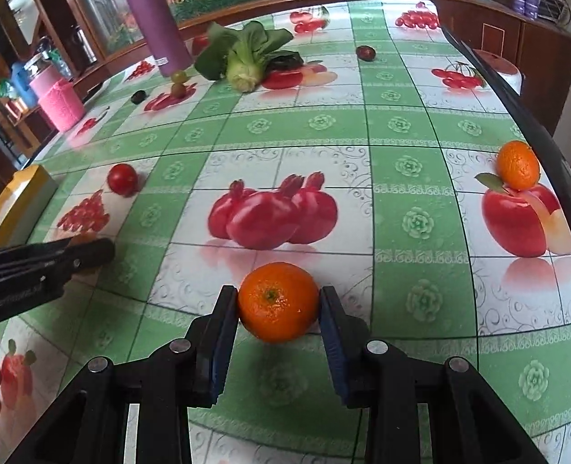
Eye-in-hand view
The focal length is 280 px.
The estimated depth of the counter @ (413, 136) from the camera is 20 centimetres.
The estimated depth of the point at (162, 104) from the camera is 33 centimetres.
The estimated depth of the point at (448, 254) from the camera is 14 centimetres.
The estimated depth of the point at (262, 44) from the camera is 29 centimetres.
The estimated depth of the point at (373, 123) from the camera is 21 centimetres.
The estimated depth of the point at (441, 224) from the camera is 15 centimetres.
